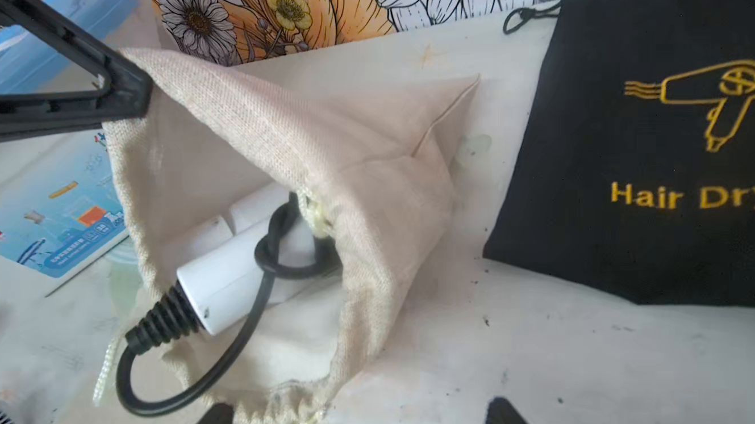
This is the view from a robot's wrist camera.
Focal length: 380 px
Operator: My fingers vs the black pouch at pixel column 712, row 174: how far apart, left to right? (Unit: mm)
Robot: 191mm to the right.
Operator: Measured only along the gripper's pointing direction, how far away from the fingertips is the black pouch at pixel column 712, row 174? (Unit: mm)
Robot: 129mm.
